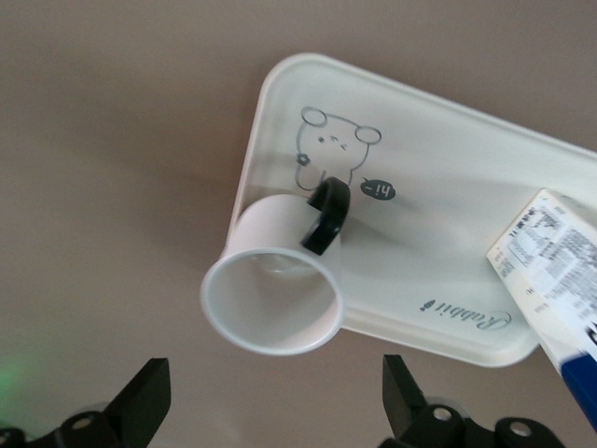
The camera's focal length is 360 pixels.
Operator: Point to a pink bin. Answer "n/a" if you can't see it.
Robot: n/a
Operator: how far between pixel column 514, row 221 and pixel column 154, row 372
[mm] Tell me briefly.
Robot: About 278mm, straight-line.
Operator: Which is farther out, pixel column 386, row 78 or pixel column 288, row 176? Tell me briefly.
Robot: Looks like pixel column 288, row 176.
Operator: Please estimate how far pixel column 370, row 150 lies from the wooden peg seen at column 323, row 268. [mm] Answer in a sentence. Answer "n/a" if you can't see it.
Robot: n/a
